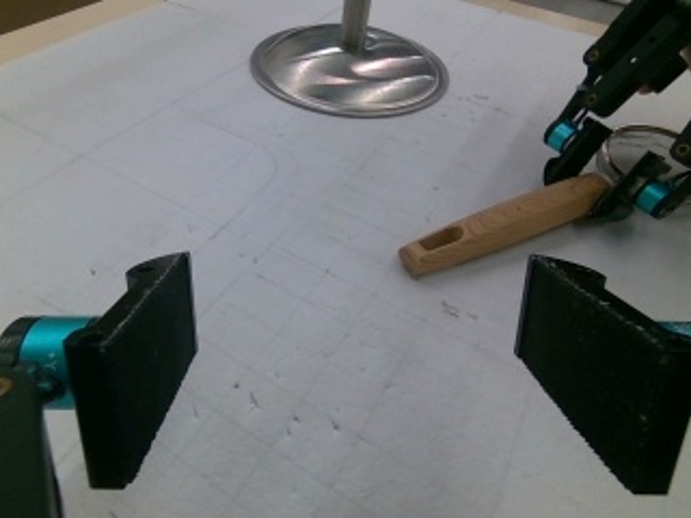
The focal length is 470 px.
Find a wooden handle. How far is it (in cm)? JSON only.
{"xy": [558, 203], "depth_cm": 23.1}
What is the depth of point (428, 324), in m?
0.198
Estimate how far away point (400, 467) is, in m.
0.156
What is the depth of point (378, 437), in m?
0.163
